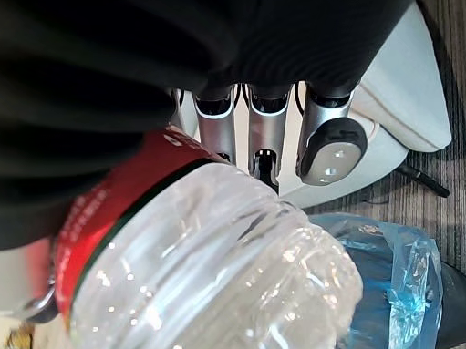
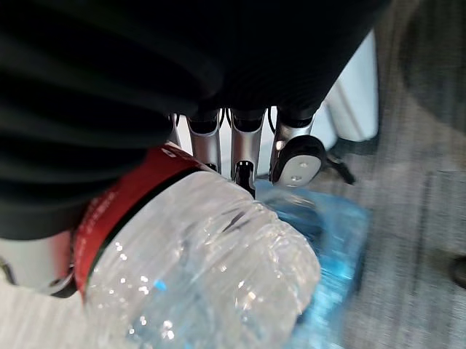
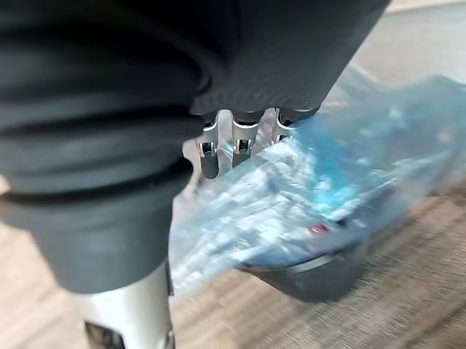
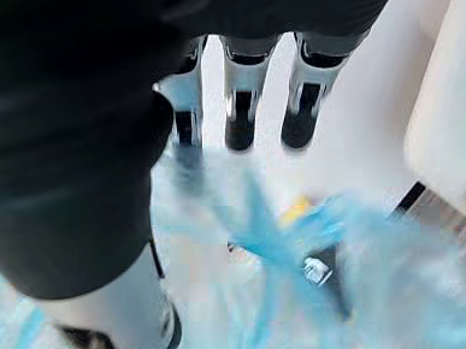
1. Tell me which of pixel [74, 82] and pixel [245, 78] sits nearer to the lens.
pixel [74, 82]
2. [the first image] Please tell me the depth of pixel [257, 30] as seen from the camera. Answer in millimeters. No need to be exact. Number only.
57
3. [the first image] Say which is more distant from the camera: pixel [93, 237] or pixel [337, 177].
pixel [337, 177]
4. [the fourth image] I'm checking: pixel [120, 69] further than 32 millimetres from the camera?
yep
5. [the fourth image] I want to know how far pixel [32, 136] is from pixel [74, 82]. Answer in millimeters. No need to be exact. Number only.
13
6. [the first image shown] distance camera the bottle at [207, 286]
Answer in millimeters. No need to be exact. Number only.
73
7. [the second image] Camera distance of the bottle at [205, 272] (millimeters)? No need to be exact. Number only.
72
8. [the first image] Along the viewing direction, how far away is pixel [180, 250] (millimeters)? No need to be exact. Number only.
74
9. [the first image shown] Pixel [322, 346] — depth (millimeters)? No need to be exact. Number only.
79
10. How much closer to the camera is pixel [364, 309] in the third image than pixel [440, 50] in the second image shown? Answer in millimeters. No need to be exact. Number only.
186
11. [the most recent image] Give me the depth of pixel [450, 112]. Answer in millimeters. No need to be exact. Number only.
733
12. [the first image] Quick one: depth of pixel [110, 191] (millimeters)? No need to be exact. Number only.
79
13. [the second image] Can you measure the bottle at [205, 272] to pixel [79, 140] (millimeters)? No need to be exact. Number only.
52
